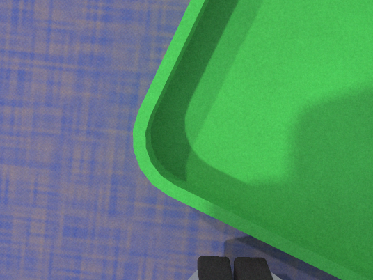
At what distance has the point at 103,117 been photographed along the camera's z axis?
120 mm

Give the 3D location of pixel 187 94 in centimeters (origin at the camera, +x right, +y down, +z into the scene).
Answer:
(0.0, -1.1, 11.6)

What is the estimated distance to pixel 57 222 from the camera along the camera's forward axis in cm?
12.3

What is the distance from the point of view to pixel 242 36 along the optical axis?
0.373 feet

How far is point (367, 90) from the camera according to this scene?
0.114 metres

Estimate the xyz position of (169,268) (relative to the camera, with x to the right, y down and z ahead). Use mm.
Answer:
(-5, 35, 123)

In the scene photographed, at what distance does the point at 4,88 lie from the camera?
0.395 feet

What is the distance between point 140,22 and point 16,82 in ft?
0.120

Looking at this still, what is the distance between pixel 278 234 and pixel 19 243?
0.227ft

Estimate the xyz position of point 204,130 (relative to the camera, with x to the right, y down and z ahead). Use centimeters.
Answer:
(0.5, -0.2, 11.6)

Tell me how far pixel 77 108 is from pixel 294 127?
57 mm

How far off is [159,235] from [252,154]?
0.109ft

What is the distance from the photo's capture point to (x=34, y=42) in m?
0.119

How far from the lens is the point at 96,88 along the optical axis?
119 millimetres

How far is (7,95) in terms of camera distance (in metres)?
0.120

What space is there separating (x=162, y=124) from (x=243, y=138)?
21 millimetres

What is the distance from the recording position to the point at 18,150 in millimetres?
122
